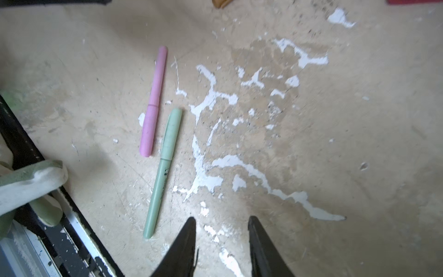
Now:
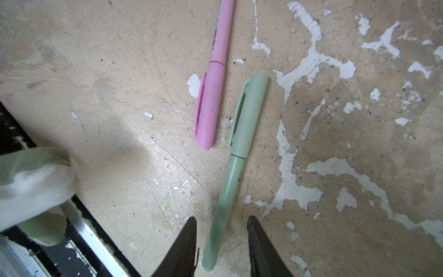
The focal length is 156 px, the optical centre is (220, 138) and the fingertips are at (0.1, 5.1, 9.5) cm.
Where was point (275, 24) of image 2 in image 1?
[189, 78]
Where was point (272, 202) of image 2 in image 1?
[190, 189]
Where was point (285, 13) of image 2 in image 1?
[194, 71]
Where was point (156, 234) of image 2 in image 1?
[117, 218]
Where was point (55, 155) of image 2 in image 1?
[55, 162]
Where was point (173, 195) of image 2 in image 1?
[128, 190]
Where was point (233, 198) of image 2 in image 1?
[162, 187]
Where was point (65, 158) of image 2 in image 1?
[60, 164]
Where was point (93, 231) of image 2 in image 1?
[78, 220]
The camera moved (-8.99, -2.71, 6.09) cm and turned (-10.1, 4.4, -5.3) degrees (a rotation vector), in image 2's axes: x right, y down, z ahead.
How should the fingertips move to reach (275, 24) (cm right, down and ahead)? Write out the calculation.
Same point in image 1: (189, 78)
Lens distortion: small
Corrected for the turn = (189, 78) rotated by (10.1, -4.4, 5.3) degrees = (181, 39)
Disparity in x = 181 − 275 = -94 px
Pixels from centre = 181 − 220 = -39 px
Depth = (focal length × move right − pixels from centre × move ahead) ÷ disparity = (156 × (-8.99) − (-39) × 6.09) ÷ (-94) = (-1402.44 − (-237.51)) ÷ (-94) = -1164.93 ÷ (-94) = 12.4 cm
Right of the camera ≈ 4.4 cm
Down from the camera ≈ -8.5 cm
From the fingertips = (right, down, depth) − fingertips = (4.4, -8.5, 12.4) − (0.1, 5.1, 9.5) = (4.3, -13.6, 2.9) cm
Between the fingers? no
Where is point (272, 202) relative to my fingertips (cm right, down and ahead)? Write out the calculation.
Same point in image 1: (190, 189)
Lens distortion: small
Corrected for the turn = (190, 189) rotated by (10.1, -4.4, 5.3) degrees = (176, 157)
Disparity in x = 176 − 272 = -96 px
Pixels from centre = 176 − 220 = -44 px
Depth = (focal length × move right − pixels from centre × move ahead) ÷ disparity = (156 × (-8.99) − (-44) × 6.09) ÷ (-96) = (-1402.44 − (-267.96)) ÷ (-96) = -1134.48 ÷ (-96) = 11.8 cm
Right of the camera ≈ 3.9 cm
Down from the camera ≈ 4.6 cm
From the fingertips = (right, down, depth) − fingertips = (3.9, 4.6, 11.8) − (0.1, 5.1, 9.5) = (3.8, -0.5, 2.3) cm
Between the fingers? no
